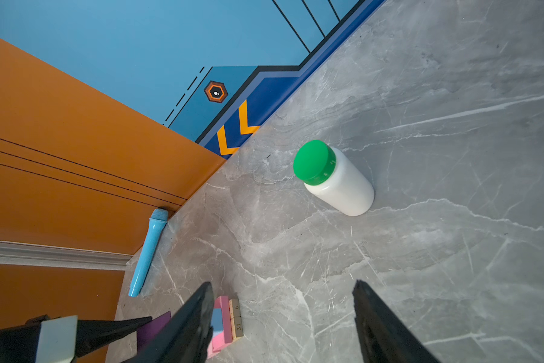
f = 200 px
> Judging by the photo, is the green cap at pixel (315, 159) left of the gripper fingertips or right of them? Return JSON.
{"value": "right"}
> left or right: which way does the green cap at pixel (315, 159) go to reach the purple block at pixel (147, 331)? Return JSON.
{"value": "left"}
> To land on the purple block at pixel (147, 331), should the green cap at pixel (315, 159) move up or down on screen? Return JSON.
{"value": "down"}
